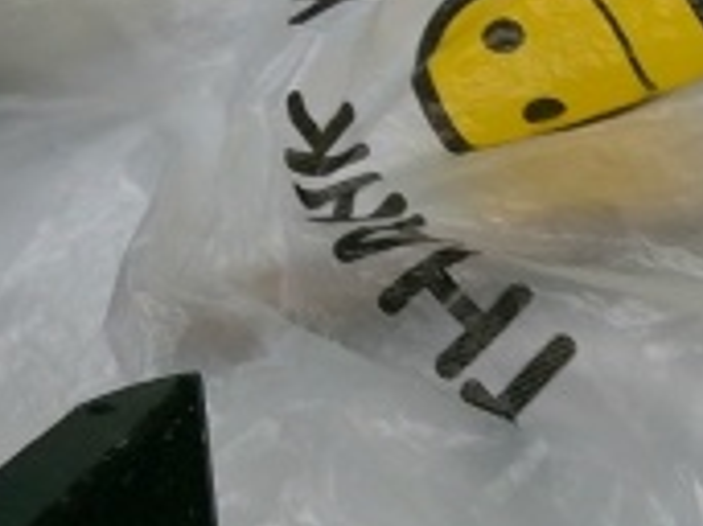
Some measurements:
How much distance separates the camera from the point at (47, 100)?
Maybe 35.1 cm.

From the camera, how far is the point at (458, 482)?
About 19.8 cm.

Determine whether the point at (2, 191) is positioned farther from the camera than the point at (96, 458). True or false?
True.

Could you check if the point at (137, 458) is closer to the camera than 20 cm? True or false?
True.

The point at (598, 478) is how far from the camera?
Approximately 18.9 cm.

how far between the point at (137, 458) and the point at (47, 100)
My estimate is 28.9 cm.

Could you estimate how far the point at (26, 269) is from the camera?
28.8 cm.

